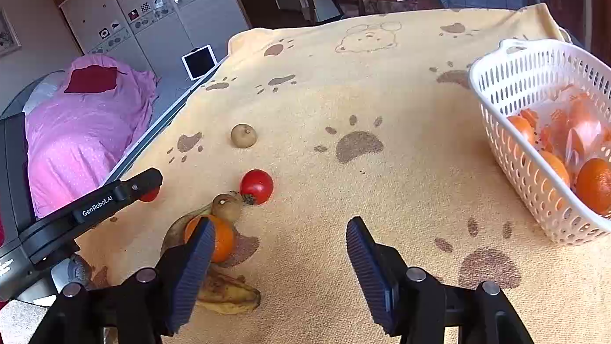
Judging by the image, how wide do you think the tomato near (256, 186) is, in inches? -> Around 1.1 in across.
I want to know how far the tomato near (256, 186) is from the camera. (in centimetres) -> Roughly 22.1 cm from the viewpoint.
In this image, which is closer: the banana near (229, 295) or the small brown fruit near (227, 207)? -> The banana is in front.
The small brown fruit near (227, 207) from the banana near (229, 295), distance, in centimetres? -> About 7.6 cm apart.
